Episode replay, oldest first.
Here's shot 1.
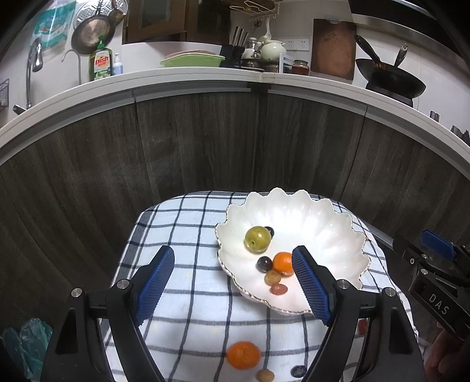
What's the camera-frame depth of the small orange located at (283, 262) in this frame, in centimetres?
About 27.5 cm.
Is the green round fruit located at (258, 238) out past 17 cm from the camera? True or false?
true
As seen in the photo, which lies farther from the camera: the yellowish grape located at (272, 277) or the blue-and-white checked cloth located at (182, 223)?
The blue-and-white checked cloth.
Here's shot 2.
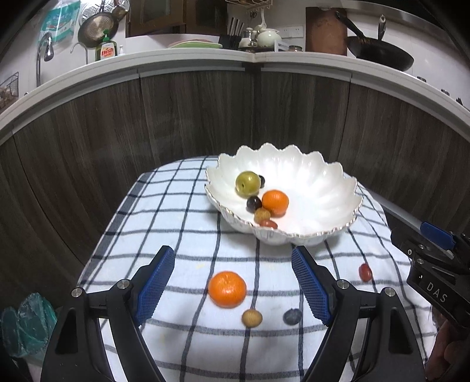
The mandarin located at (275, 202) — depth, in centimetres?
Close to 29.0 cm.
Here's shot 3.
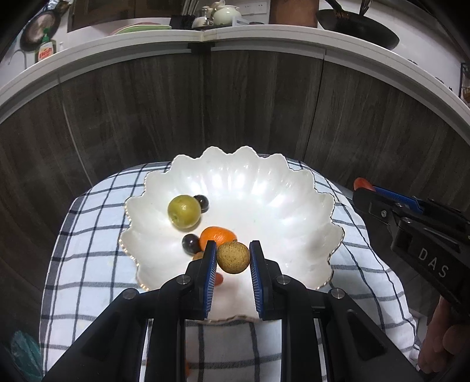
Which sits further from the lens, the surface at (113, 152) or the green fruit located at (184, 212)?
The surface at (113, 152) is further.
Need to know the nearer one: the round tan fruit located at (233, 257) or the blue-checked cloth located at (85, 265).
The round tan fruit, it seems.
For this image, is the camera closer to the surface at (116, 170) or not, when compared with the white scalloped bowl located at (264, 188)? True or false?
false
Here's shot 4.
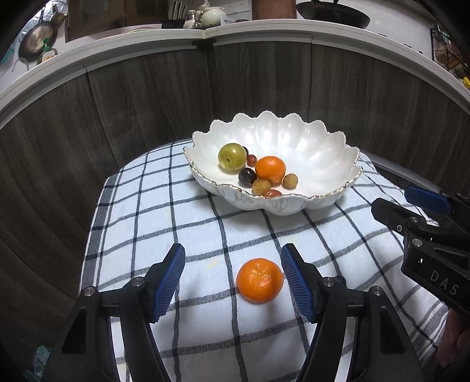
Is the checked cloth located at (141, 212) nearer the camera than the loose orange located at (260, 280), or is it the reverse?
The loose orange is closer to the camera.
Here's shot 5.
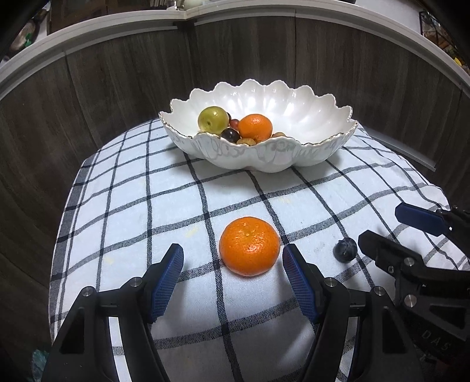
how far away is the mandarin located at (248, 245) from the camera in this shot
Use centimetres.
Close to 11.7 cm.
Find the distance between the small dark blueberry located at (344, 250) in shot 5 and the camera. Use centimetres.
Close to 12.5 cm.
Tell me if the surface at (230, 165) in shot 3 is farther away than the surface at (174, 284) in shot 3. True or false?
true
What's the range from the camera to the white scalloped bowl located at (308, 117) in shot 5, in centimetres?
Somewhere near 28.7 cm.
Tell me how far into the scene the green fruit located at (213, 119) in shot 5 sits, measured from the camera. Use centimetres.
Close to 24.8 cm.
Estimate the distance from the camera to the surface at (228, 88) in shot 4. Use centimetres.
Somewhere near 57.4 cm.
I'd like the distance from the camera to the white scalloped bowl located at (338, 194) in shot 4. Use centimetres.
Looks like 17.9 cm.
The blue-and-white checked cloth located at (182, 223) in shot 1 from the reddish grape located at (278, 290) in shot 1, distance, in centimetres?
Just about 25.1 cm.
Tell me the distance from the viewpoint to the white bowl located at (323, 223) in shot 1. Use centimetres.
I'd say 36.5 cm.
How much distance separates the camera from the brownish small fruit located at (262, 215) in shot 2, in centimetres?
About 28.6 cm from the camera.
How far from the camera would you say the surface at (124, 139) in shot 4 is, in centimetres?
I'd say 40.9 cm.
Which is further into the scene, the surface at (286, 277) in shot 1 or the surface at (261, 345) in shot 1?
The surface at (286, 277) in shot 1 is the farther one.
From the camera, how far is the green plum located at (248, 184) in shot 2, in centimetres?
Approximately 33.4 cm.
